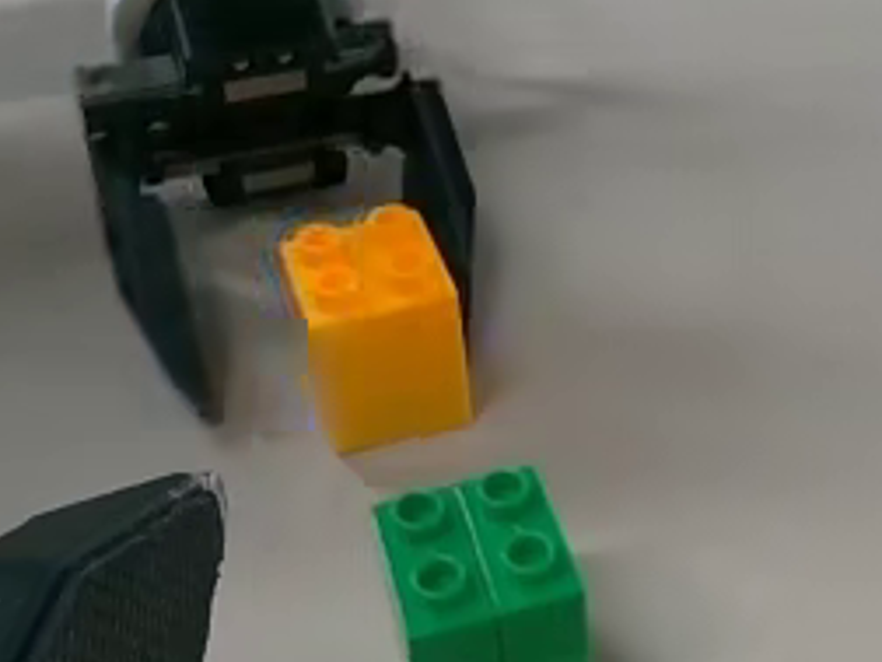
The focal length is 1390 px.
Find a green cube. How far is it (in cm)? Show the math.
Location: (442, 600)
Edge pixels: (398, 600), (483, 580)
Size in pixels = sqrt((483 - 398)**2 + (600 - 580)**2) = 87 px
Actual size ~ 1.4 cm
Depth = focal length * actual size / size in pixels = 1390 * 1.4 / 87 = 22.4 cm
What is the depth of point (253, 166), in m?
0.35
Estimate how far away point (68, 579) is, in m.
0.07
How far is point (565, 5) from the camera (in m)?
0.44
